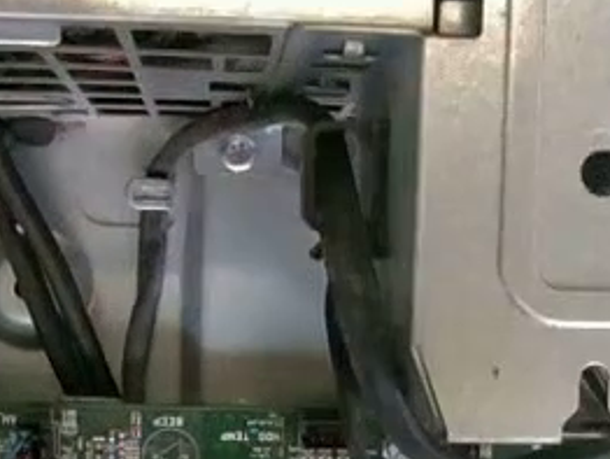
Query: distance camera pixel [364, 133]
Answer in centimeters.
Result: ~14.1 cm.
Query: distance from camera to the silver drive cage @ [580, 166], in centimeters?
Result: ~12.3 cm.
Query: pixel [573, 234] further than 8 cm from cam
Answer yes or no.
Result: Yes.
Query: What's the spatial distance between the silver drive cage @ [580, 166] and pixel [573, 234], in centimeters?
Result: ~0.9 cm.
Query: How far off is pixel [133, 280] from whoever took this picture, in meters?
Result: ~0.213 m.
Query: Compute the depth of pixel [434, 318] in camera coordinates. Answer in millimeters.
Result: ~121 mm.
